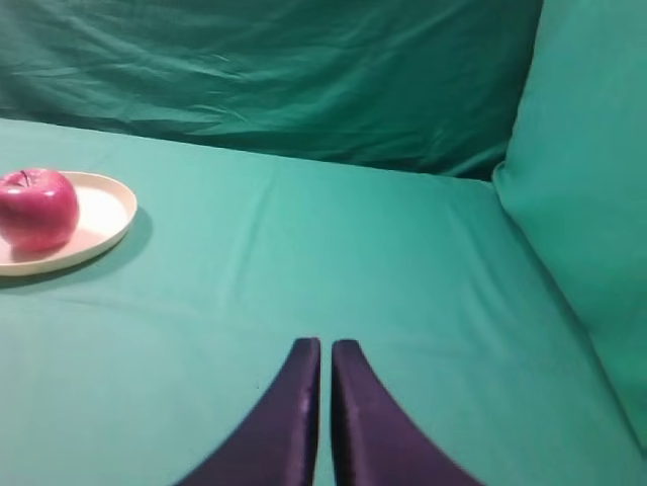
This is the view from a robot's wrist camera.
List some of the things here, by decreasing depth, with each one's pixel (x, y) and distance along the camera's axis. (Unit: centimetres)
1. beige plate: [108, 208]; 56.1 cm
2. red apple: [39, 210]; 45.6 cm

